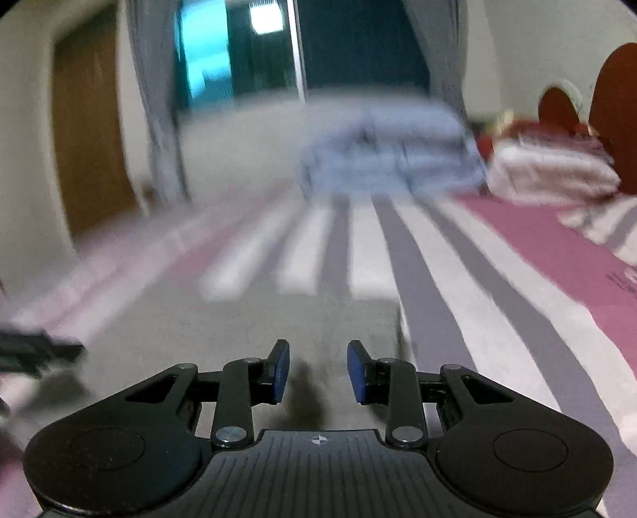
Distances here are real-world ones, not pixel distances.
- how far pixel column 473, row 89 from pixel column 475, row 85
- about 31 millimeters
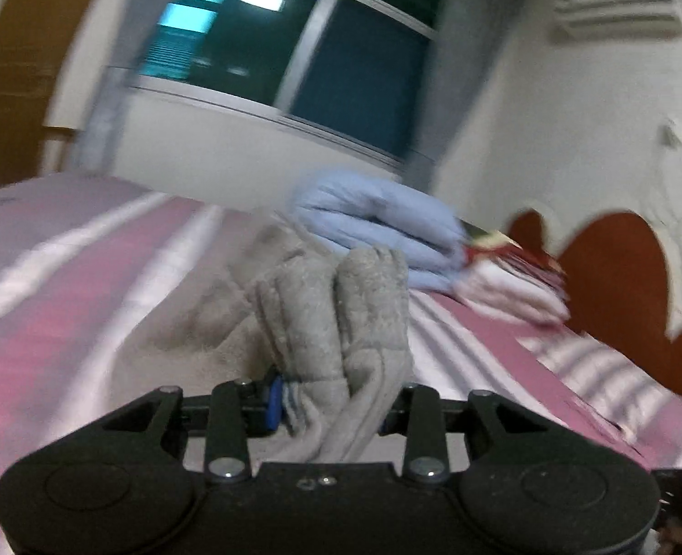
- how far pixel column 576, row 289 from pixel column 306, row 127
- about 1466 millimeters
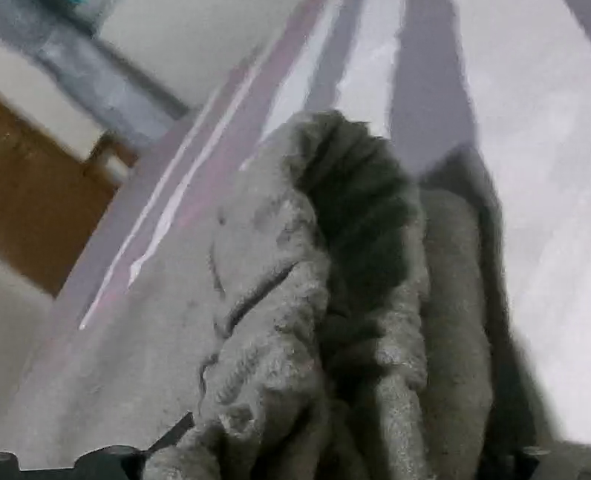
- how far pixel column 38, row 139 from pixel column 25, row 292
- about 862 millimeters
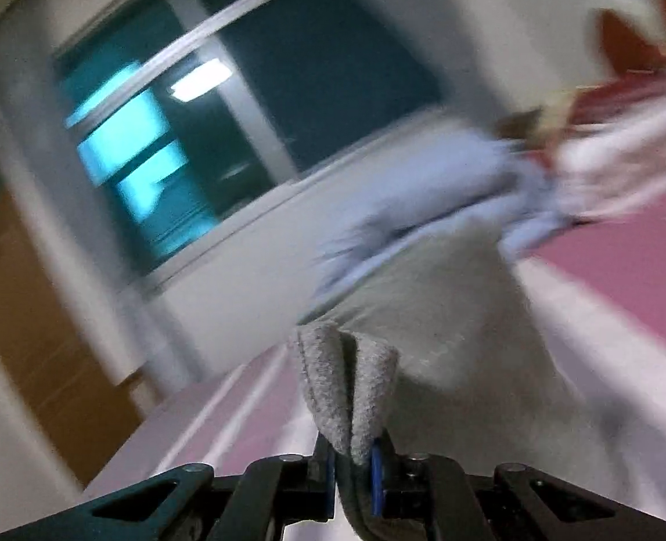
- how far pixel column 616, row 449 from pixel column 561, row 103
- about 709 millimeters
